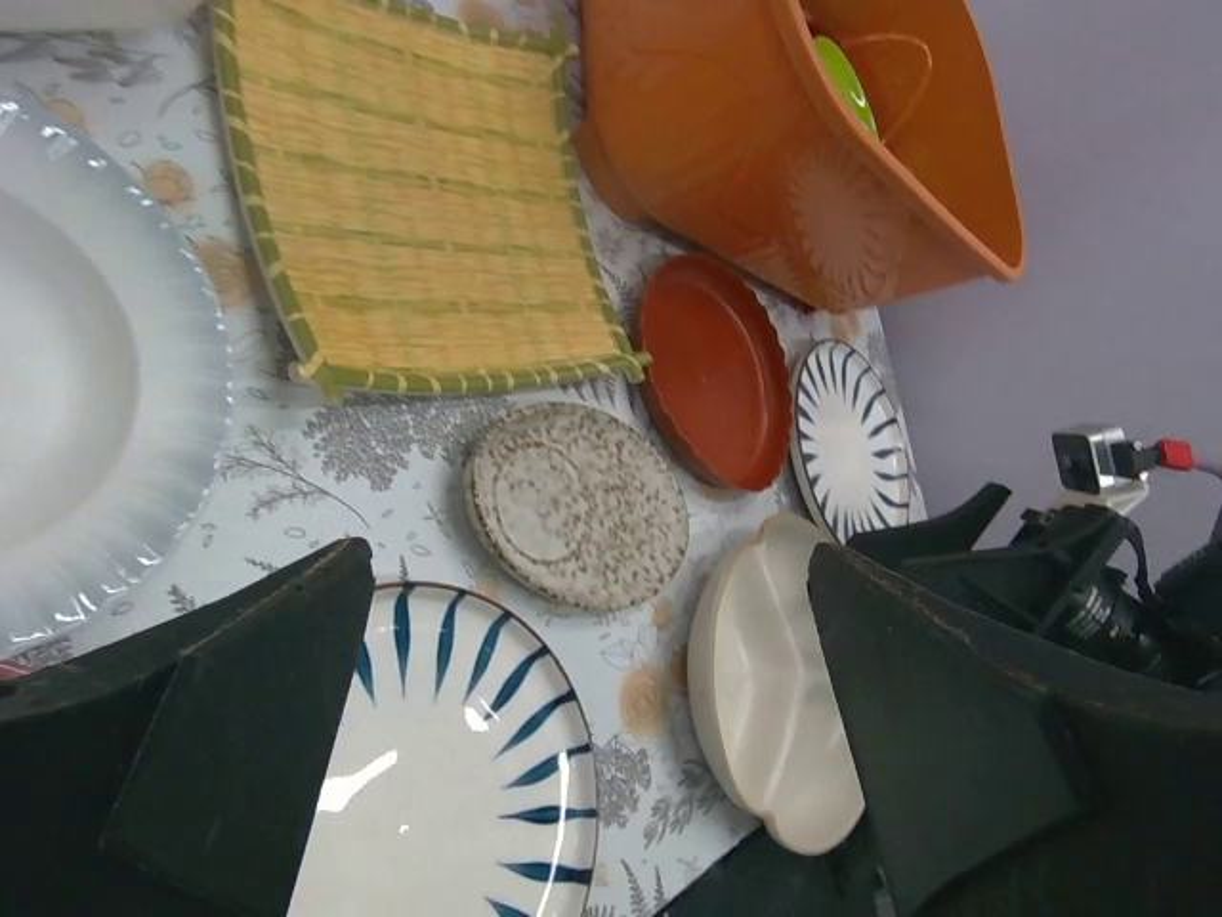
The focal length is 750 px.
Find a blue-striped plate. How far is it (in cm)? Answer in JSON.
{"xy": [455, 801], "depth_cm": 32.5}
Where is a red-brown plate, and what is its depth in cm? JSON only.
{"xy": [718, 400], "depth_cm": 54.6}
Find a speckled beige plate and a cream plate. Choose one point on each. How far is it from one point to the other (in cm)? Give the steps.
Speckled beige plate: at (579, 507), depth ≈ 41.7 cm
Cream plate: at (766, 711), depth ≈ 47.6 cm
Offset across the image ≈ 17.8 cm
Depth offset = 47.6 - 41.7 = 5.9 cm
Distance = √(offset across the image² + depth offset²) = √(17.8² + 5.9²) = 18.8 cm
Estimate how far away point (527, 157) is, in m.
0.438
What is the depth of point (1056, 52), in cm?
70.8
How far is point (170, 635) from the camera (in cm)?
9.3
